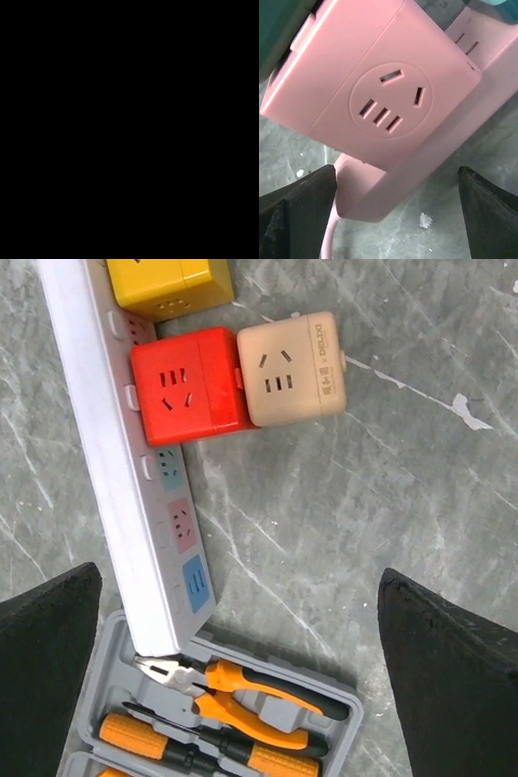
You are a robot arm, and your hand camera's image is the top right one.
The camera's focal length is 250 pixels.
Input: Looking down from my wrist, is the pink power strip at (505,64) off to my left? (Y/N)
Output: N
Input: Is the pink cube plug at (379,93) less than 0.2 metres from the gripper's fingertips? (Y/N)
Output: Y
